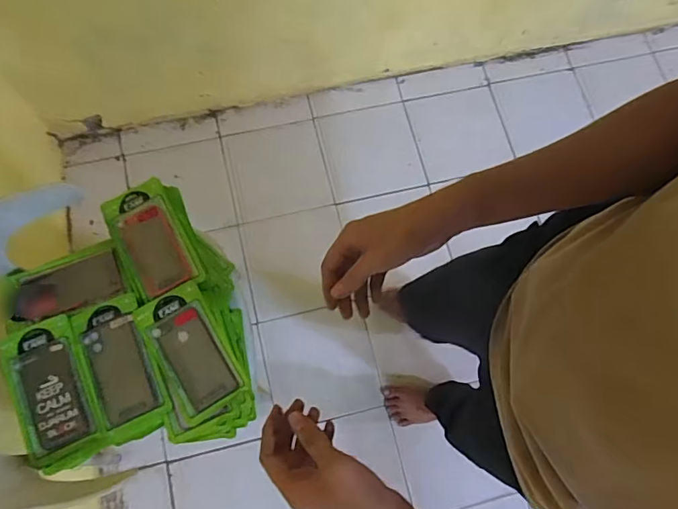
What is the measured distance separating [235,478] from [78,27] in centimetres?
113.0

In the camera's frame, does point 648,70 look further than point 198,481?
Yes

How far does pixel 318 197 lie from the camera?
4.861 ft

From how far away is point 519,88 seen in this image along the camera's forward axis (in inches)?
63.19

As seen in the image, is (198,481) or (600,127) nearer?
(600,127)

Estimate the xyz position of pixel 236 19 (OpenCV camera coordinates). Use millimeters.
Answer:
(-244, -560, 1191)

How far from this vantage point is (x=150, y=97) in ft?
4.492

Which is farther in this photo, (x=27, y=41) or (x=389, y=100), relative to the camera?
(x=389, y=100)

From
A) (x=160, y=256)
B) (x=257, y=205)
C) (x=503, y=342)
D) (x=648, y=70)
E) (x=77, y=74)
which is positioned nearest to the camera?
(x=503, y=342)

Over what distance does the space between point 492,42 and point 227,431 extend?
4.456 ft

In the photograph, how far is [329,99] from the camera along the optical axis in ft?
5.132

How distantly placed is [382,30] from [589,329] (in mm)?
1224

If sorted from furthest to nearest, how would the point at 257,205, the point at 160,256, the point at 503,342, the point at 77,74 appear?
the point at 257,205 → the point at 77,74 → the point at 160,256 → the point at 503,342

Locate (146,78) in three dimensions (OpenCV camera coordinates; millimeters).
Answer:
(-494, -453, 1285)

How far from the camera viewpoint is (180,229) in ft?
2.873

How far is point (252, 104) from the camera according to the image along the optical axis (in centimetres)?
153.4

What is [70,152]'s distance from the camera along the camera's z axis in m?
1.465

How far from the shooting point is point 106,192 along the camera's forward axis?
1439mm

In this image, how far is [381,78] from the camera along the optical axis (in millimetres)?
1584

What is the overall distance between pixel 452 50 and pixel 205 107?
30.40 inches

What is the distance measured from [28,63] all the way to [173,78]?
33.2cm

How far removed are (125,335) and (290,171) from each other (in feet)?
2.686

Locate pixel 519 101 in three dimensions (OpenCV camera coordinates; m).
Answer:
(0.575, -0.487, 1.589)
